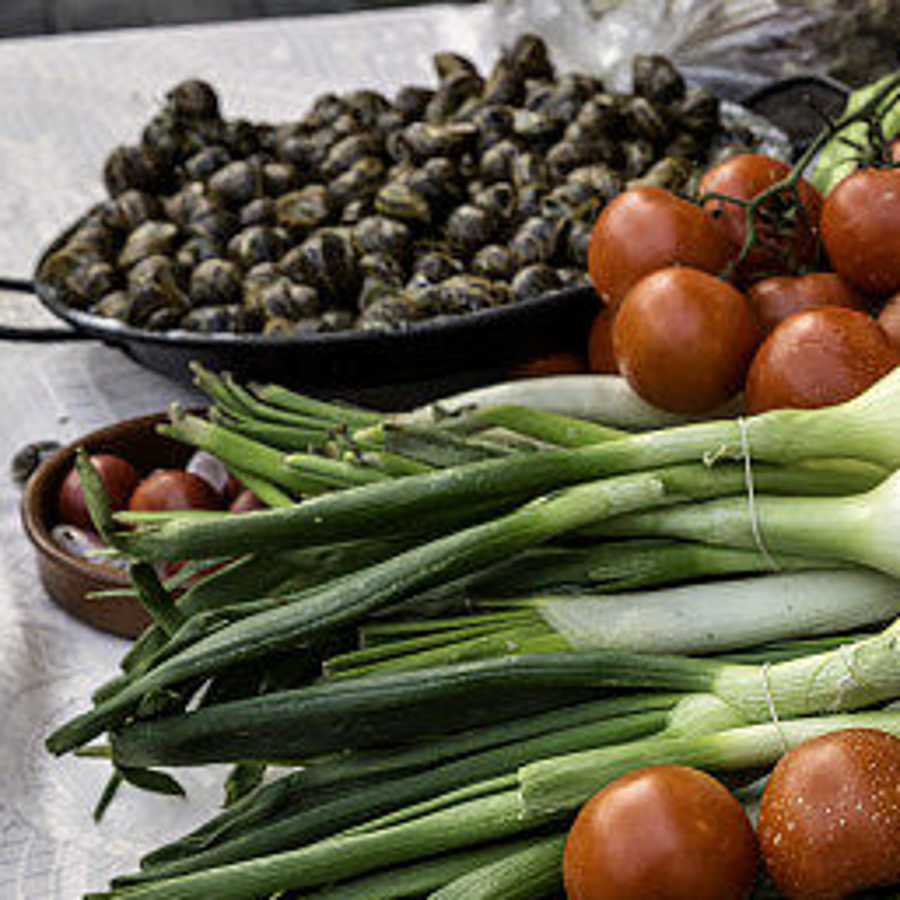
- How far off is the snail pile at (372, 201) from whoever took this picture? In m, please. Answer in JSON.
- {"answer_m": 1.46}
